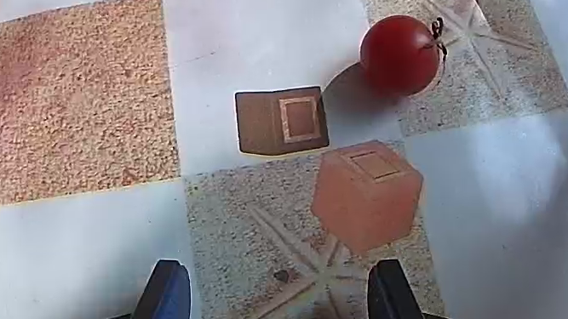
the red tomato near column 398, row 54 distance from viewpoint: 5.5 in
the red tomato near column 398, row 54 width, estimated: 0.9 in
